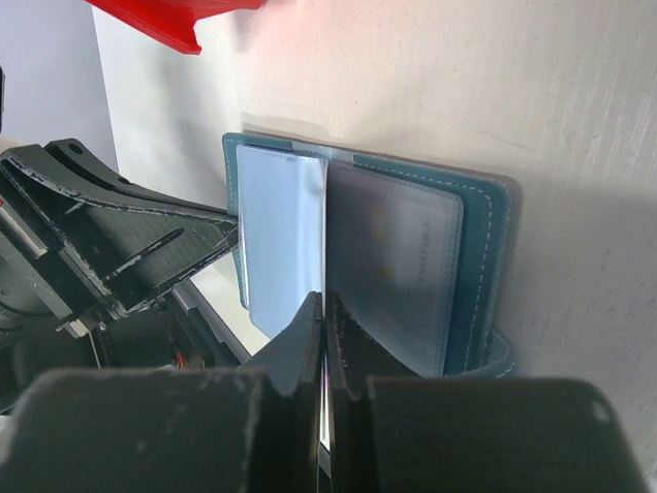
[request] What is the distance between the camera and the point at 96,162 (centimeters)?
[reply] 23.3 centimeters
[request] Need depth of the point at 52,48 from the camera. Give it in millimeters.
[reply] 515 millimeters
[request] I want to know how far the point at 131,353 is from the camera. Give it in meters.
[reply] 0.376 meters
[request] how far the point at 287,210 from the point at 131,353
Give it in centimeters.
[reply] 29.2 centimeters
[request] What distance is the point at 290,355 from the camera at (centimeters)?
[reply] 8.7 centimeters
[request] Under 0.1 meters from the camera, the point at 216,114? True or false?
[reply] False
